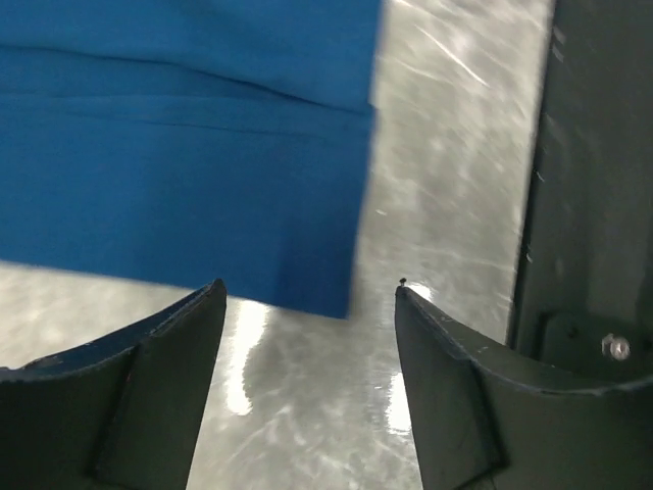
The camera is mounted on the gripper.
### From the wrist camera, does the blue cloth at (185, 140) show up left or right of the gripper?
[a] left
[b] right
[a] left

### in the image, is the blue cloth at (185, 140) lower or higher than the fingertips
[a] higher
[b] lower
[a] higher

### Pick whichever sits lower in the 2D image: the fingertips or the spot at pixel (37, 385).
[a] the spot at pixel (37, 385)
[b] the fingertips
[a] the spot at pixel (37, 385)

